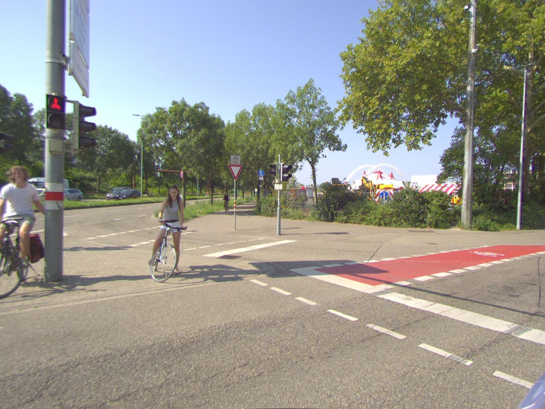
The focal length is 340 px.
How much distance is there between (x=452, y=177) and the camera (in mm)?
20546

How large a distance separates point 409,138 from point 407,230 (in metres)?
5.64

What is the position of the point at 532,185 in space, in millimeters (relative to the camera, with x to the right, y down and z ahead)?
(19089, -1318, 23963)

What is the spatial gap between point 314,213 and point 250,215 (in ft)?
16.1

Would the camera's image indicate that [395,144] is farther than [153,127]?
No

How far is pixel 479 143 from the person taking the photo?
18752 millimetres

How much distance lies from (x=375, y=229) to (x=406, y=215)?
8.28 feet

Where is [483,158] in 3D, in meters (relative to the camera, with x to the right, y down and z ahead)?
(12.93, -2.69, 20.16)

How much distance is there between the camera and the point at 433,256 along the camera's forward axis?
9.29 meters

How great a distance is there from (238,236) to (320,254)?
5589 millimetres

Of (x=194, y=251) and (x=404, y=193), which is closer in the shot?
(x=194, y=251)

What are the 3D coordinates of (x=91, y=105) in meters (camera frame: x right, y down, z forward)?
(-3.29, -1.73, 6.29)

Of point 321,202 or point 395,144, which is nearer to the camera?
point 321,202

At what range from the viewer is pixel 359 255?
31.0ft

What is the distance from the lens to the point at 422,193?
17882mm

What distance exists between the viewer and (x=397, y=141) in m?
20.4

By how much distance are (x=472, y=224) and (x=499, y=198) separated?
444cm

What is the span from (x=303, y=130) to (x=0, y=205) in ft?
48.2

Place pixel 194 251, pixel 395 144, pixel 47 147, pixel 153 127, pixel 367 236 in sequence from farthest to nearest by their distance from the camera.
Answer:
pixel 47 147, pixel 153 127, pixel 395 144, pixel 367 236, pixel 194 251

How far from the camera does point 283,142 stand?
825 inches

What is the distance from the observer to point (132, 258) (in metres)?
8.31

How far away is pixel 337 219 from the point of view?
66.0ft

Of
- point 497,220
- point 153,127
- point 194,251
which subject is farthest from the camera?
point 153,127
